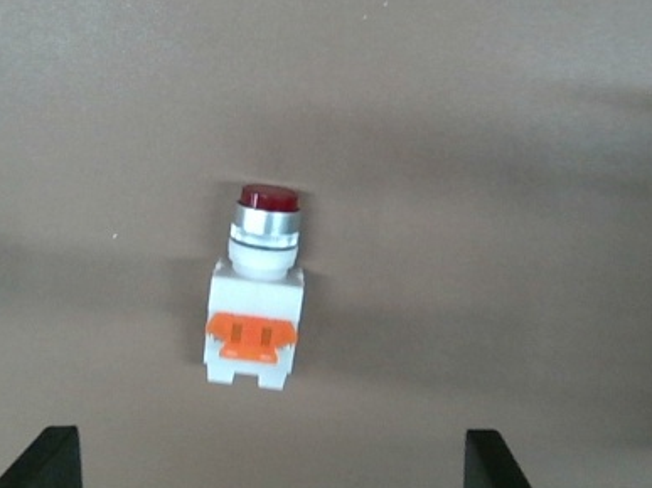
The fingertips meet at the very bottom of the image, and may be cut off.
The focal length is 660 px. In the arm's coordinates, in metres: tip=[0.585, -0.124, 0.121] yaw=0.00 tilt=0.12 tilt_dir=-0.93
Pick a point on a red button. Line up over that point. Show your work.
Red button: pixel (260, 300)
Spot straight below the gripper: (269, 329)
Error right in the picture ≈ -0.003 m
Error up in the picture ≈ 0.012 m
Picture right, in the arm's axes = (cos(yaw), sin(yaw)) = (cos(0.00), sin(0.00)) = (1.000, 0.000)
Picture up, in the arm's axes = (-sin(yaw), cos(yaw)) = (0.000, 1.000)
Move = error right * picture right + error up * picture up = -0.003 * (1.000, 0.000) + 0.012 * (0.000, 1.000) = (-0.003, 0.012) m
New position = tip + move = (0.585, -0.124) + (-0.003, 0.012) = (0.582, -0.112) m
Distance to move = sqrt((-0.003)^2 + 0.012^2) = 0.012 m
Lined up already (within 0.02 m)? 0.012 < 0.02, so yes
